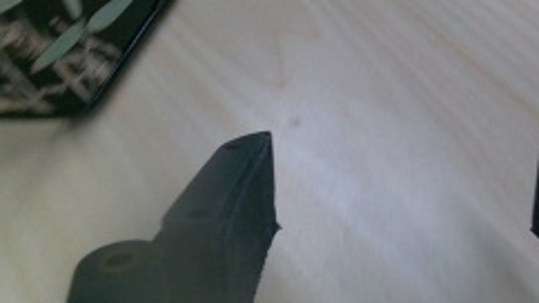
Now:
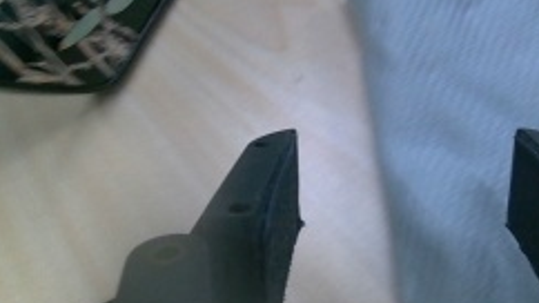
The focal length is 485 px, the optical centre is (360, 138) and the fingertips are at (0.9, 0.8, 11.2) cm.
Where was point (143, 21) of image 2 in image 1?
[129, 38]
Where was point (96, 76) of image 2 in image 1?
[71, 101]
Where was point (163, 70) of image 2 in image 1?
[146, 93]
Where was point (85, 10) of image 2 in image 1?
[64, 26]
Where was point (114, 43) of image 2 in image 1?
[94, 63]
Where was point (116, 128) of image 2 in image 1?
[89, 155]
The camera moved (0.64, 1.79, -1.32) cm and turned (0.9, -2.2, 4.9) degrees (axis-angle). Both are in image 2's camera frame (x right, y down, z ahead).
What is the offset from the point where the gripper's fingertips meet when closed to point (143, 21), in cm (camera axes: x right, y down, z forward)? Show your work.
Same point in image 1: (129, 38)
Lens distortion: small
Corrected for the turn = (129, 38) rotated by (-0.9, 2.2, -4.9) degrees = (145, 66)
Disparity in y = 66 - 21 = 45 px
Pixels from centre = 66 - 138 = -72 px
Depth = (focal length * move down - pixels from centre * move ahead) / disparity = (485 * 1.79 - (-72) * (-1.32)) / 45 = (868.15 - 95.04) / 45 = 773.11 / 45 = 17.2 cm
Right of the camera = (x - centre x) * depth / focal length = (143 - 360) * 17.2 / 485 = -7.7 cm
Down from the camera = (y - centre y) * depth / focal length = (21 - 138) * 17.2 / 485 = -4.1 cm
From the fingertips = (right, down, depth) - fingertips = (-7.7, -4.1, 17.2) - (0.9, 0.8, 11.2) = (-8.6, -4.9, 6.0) cm
Between the fingers? no
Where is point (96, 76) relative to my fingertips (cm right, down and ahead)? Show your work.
Same point in image 1: (71, 101)
Lens distortion: small
Corrected for the turn = (71, 101) rotated by (-0.9, 2.2, -4.9) degrees = (94, 133)
Disparity in y = 133 - 76 = 57 px
Pixels from centre = 133 - 138 = -5 px
Depth = (focal length * move down - pixels from centre * move ahead) / disparity = (485 * 1.79 - (-5) * (-1.32)) / 57 = (868.15 - 6.6) / 57 = 861.55 / 57 = 15.1 cm
Right of the camera = (x - centre x) * depth / focal length = (96 - 360) * 15.1 / 485 = -8.2 cm
Down from the camera = (y - centre y) * depth / focal length = (76 - 138) * 15.1 / 485 = -1.9 cm
From the fingertips = (right, down, depth) - fingertips = (-8.2, -1.9, 15.1) - (0.9, 0.8, 11.2) = (-9.1, -2.7, 3.9) cm
Between the fingers? no
